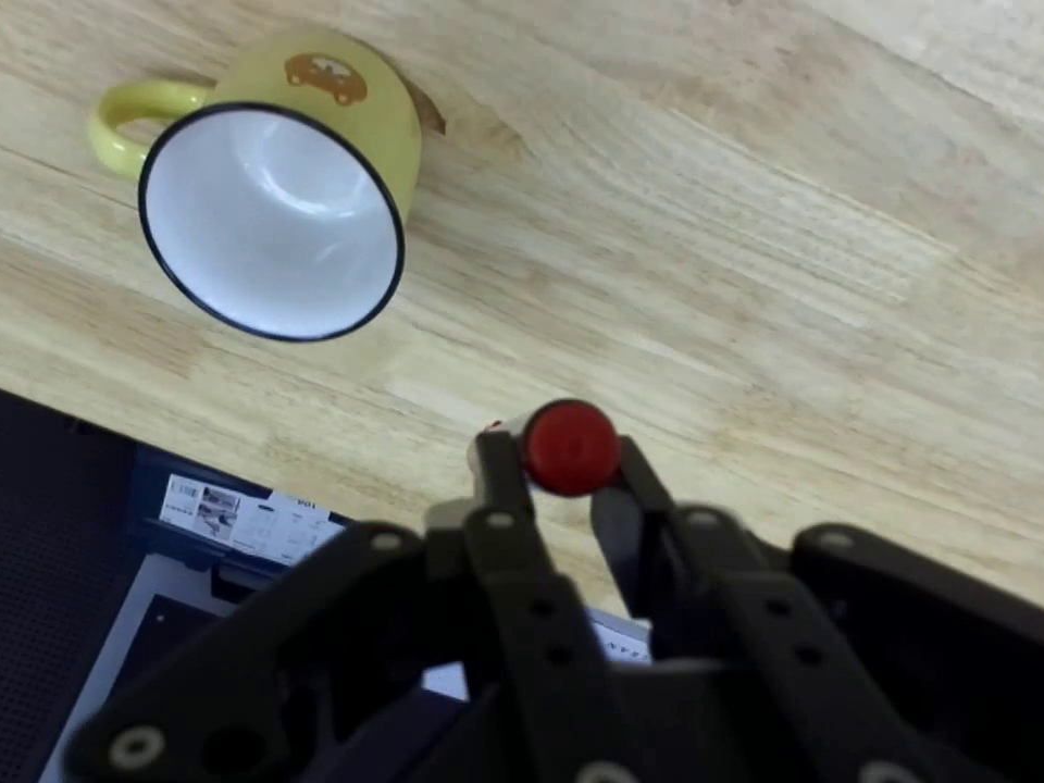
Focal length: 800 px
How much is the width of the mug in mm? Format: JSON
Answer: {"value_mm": 111}
